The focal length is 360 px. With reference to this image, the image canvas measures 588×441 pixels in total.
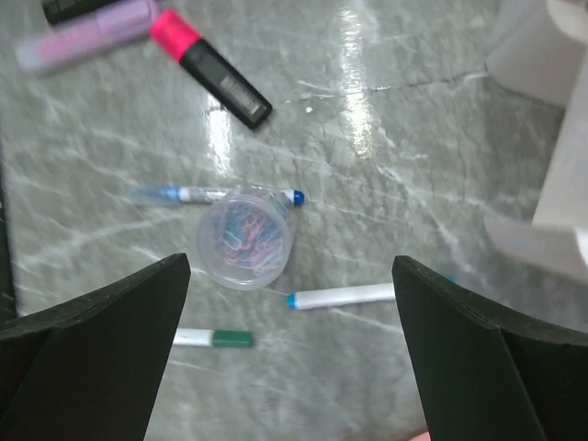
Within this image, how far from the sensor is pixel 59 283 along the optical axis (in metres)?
0.29

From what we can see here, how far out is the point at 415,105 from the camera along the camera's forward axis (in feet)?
0.87

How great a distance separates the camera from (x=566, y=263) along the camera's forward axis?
141 millimetres

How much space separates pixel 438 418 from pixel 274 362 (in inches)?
7.68

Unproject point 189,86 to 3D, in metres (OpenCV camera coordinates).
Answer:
(-0.086, -0.102, 0.278)

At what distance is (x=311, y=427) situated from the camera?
0.28 meters

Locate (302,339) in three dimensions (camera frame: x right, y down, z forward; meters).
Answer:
(0.001, 0.092, 0.276)

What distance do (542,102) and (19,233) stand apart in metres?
0.42

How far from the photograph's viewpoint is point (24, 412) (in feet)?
0.21

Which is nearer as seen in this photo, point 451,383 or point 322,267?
point 451,383

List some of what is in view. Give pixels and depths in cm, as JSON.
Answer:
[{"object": "green-capped pen", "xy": [213, 339], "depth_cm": 27.2}, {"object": "thin blue-tipped pen", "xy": [184, 194], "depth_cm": 27.0}, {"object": "blurred purple highlighter", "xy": [93, 38], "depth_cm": 27.0}, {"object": "white blue-capped pen", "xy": [340, 297], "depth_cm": 26.5}, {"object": "pink-and-black marker", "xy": [211, 64], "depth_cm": 26.0}]

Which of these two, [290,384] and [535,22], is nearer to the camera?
[535,22]

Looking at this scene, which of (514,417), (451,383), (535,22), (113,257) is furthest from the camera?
(113,257)

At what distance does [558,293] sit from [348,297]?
0.15 metres

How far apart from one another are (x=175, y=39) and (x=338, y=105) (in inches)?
5.03

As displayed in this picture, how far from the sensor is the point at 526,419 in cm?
6.4

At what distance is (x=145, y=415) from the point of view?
112 mm

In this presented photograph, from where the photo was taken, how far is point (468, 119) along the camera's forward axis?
0.857 ft
